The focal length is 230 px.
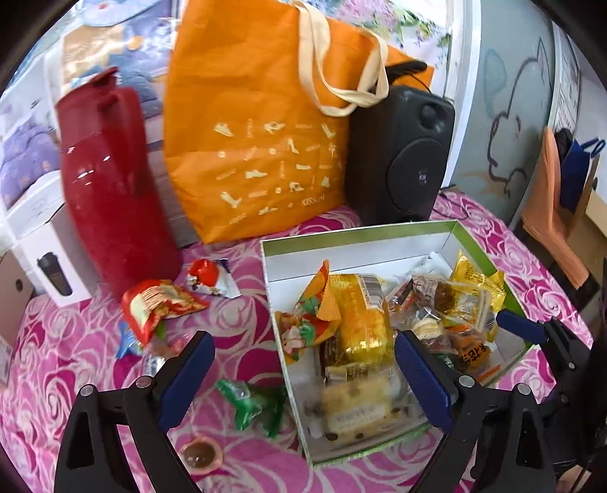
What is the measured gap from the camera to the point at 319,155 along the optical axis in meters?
0.30

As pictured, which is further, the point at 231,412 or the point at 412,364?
the point at 231,412

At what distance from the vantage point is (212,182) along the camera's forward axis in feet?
0.78

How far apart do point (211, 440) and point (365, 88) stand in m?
0.43

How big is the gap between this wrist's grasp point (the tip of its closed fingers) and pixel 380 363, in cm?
9.1

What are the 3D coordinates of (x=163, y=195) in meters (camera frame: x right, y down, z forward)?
(-0.224, -0.112, 0.309)

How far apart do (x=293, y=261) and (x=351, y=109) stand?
0.22 meters

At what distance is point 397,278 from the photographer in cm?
29.8

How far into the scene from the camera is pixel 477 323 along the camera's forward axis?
7.45 inches

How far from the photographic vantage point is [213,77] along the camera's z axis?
6.16 inches

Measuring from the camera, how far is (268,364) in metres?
0.22

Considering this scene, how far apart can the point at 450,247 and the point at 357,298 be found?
0.712ft

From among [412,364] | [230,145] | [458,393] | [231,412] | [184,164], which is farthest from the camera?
[230,145]

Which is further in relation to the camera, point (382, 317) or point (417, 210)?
point (417, 210)

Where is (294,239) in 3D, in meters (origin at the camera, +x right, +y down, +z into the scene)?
(-0.010, -0.028, 0.243)

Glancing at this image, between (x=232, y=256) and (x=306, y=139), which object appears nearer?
(x=306, y=139)

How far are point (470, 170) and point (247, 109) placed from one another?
2.049ft

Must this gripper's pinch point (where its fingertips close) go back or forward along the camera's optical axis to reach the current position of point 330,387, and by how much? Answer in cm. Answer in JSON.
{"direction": "forward", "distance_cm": 4.2}

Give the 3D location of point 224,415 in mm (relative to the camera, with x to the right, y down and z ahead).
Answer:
(-75, 139, 177)

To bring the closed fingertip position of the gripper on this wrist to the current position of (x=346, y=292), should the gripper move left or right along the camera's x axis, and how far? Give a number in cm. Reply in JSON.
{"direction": "right", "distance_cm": 3.7}

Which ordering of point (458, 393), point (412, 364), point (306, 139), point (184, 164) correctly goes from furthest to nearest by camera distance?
point (306, 139) → point (184, 164) → point (412, 364) → point (458, 393)

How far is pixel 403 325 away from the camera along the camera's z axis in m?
0.21

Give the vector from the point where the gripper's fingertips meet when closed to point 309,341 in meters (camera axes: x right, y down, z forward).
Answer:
(0.005, 0.031, 0.067)

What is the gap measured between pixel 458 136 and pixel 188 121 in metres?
0.54

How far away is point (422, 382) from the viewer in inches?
3.02

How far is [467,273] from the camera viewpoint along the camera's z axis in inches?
8.56

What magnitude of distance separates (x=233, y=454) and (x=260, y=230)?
27.4 cm
